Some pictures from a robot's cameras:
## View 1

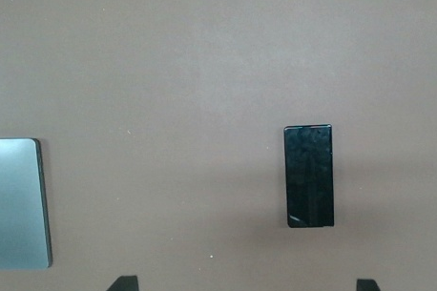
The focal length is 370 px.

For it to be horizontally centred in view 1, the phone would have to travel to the left.
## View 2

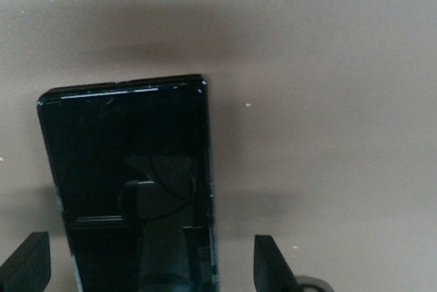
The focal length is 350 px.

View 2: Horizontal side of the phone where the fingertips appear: right
